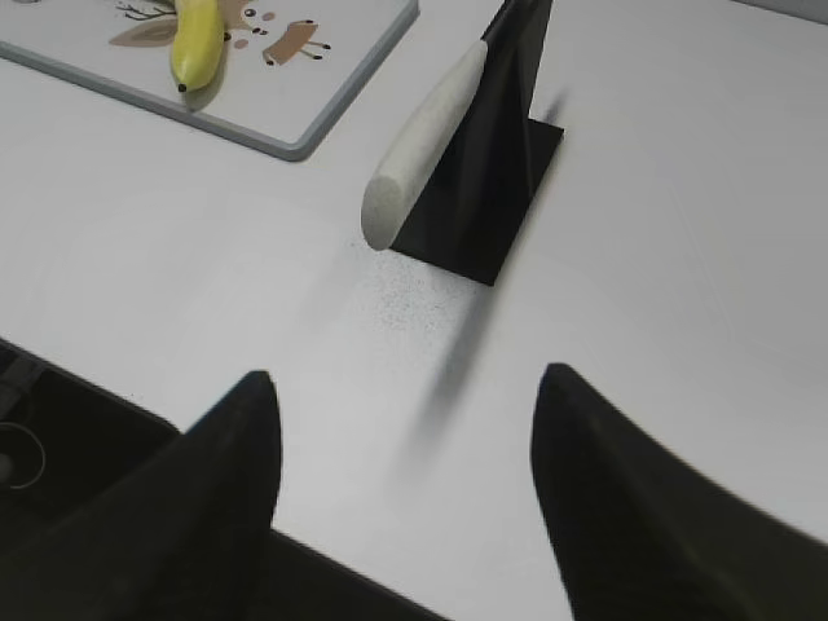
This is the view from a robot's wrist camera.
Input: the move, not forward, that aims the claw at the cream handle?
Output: right by 10mm; up by 18mm
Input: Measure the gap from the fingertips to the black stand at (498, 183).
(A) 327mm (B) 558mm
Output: A
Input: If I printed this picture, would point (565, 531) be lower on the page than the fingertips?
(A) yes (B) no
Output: A
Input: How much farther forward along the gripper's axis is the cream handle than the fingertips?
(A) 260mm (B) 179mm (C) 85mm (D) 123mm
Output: B
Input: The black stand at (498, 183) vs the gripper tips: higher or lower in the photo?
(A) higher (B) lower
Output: A
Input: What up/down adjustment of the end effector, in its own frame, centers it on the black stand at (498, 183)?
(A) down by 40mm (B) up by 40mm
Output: A
